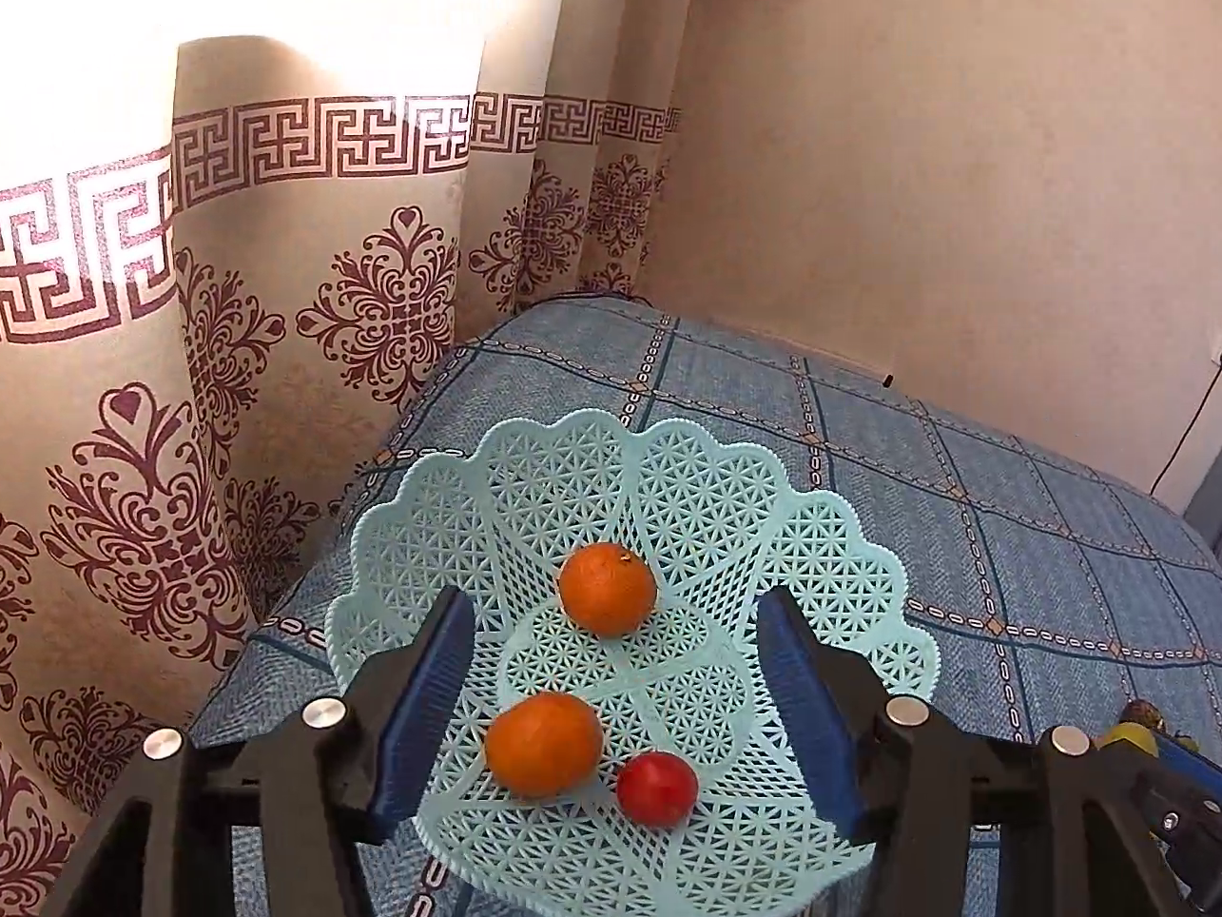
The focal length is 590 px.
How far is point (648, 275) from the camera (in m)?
1.207
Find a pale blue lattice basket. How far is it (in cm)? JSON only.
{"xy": [720, 520], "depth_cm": 27.6}
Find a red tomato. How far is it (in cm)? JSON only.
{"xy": [656, 783], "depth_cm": 17.2}
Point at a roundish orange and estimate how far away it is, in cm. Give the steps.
Location: (609, 590)
Edge pixels: (564, 566), (649, 612)
Size in pixels = sqrt((649 - 564)**2 + (612 - 566)**2) = 97 px
Actual size ~ 4.0 cm
Depth = focal length * actual size / size in pixels = 590 * 4.0 / 97 = 24.3 cm
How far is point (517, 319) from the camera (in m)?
0.458
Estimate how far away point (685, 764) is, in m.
0.181
